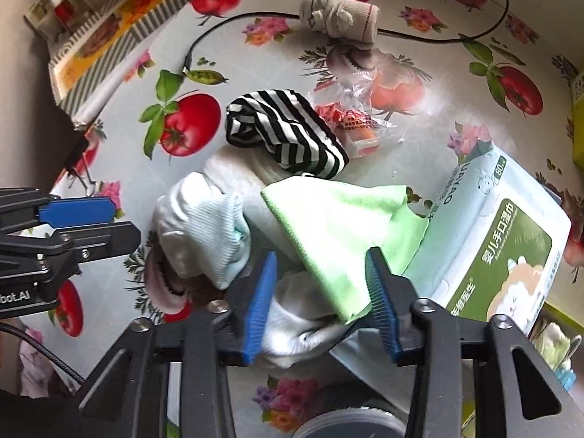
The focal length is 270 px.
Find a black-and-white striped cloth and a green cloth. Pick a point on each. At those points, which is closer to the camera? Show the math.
Black-and-white striped cloth: pixel (279, 121), depth ≈ 16.6 cm
Green cloth: pixel (332, 220), depth ≈ 13.6 cm
Compare the depths: 13.6 < 16.6
Closer to the camera: green cloth
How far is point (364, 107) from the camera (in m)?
0.19
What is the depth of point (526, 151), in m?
0.20
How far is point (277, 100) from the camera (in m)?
0.18
